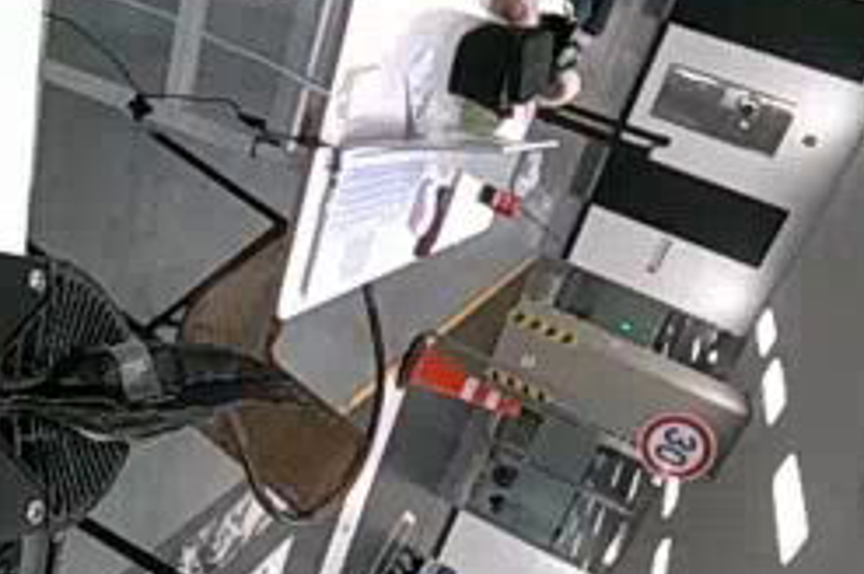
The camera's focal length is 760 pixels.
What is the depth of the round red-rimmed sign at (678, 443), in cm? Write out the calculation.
Physical size ~ 41.2 cm
Opposite edges: (678, 414), (678, 477)
Size in pixels = 477 - 414 = 63 px
Distance = focal length * physical size / size in pixels = 760 * 41.2 / 63 = 497.0 cm
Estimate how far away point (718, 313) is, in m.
8.217
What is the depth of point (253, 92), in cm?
204.2
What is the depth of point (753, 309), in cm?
810.1
